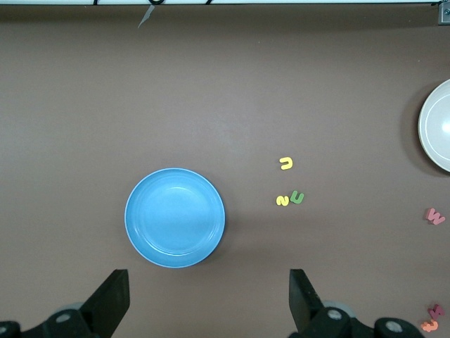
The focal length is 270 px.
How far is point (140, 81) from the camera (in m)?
0.557
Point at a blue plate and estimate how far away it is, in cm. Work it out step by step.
Position in the image: (174, 209)
Opposite edges: (124, 217), (224, 217)
Size in pixels = 224 - 124 = 100 px
Real size: about 19.8 cm
Distance from the camera = focal length * real size / size in pixels = 270 * 19.8 / 100 = 53.5 cm
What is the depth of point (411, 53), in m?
0.551
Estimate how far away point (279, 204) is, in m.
0.555
